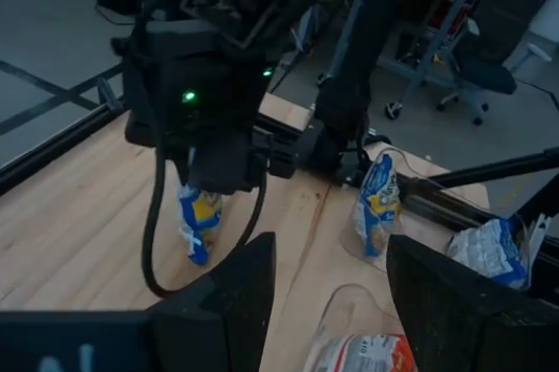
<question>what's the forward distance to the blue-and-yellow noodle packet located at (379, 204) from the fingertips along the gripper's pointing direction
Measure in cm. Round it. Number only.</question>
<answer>36</answer>
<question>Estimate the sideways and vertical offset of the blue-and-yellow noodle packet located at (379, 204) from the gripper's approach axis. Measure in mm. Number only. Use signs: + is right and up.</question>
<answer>(94, -129)</answer>
